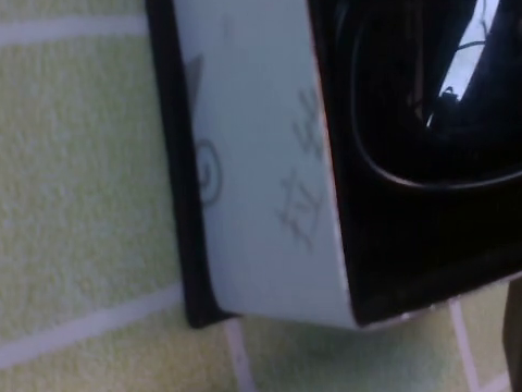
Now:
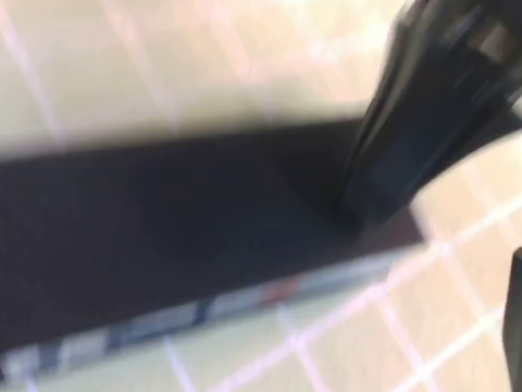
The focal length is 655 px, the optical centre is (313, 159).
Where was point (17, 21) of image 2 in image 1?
out of view
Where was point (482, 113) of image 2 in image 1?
moved
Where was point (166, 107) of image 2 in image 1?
out of view
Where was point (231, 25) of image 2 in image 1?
out of view
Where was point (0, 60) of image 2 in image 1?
out of view
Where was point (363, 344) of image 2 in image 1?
out of view
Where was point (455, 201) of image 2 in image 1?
out of view
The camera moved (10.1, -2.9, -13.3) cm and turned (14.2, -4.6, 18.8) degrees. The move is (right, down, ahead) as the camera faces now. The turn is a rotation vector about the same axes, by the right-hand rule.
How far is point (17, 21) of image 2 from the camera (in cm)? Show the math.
In image 1: out of view, so can't triangulate
Depth by eye ≈ 30.5 cm
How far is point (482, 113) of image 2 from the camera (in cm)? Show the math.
In image 1: it moved, so can't triangulate
Depth by eye ≈ 21.7 cm
